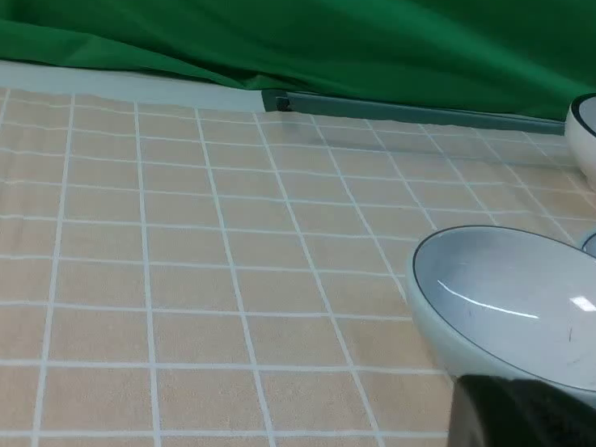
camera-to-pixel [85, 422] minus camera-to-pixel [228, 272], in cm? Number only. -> -10.8
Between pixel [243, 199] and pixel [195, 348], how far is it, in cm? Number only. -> 14.9
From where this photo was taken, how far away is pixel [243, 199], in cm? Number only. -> 46.6
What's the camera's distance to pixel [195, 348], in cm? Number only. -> 33.7
